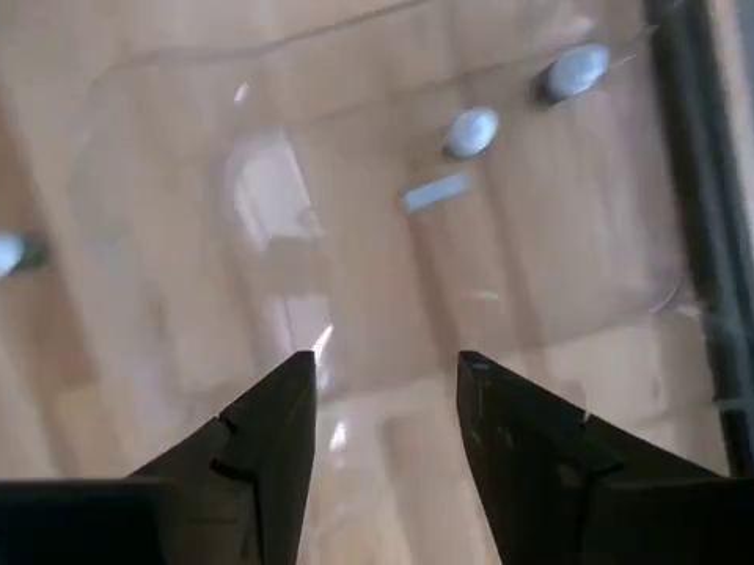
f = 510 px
If the gripper drifted off the white cap near (472,132) and ended up over the small bottle near (5,253), which way did it drift, right or left?

Left

If I tell the robot to shift its gripper leftward in the camera frame, will that help it reach the white cap near (472,132)?

No

